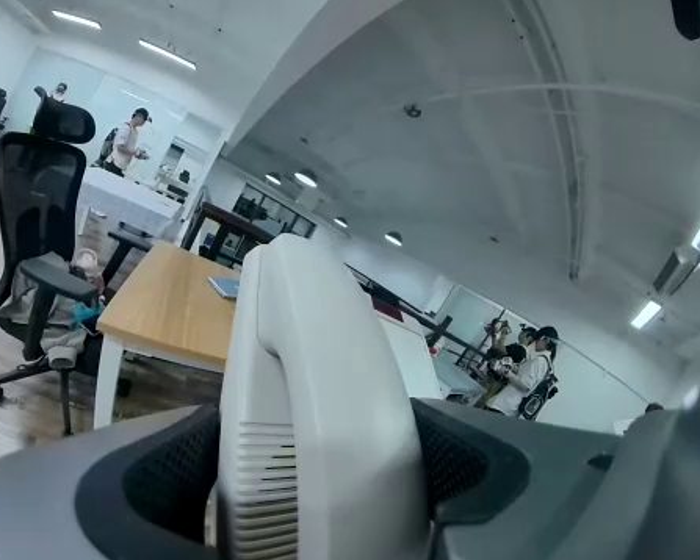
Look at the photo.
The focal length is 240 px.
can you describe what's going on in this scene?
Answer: it's a tilted, wide-angle view of a bright indoor workspace, with a pale plastic object with slots sitting up close between dark gripper parts. behind it are a table and an office chair, and a few people in caps are standing around in the background.
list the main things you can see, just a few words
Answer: white plastic object, wooden-topped table, black office chair, people, ceiling lights
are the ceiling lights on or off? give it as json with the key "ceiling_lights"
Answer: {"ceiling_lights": "on"}
Give me the range from the camera to the spot at pixel (x=522, y=246). Answer in m. Round it.
Answer: Estimated at 4.6 meters.
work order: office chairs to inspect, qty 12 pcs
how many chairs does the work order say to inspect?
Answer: the work order says to inspect 12 pcs.
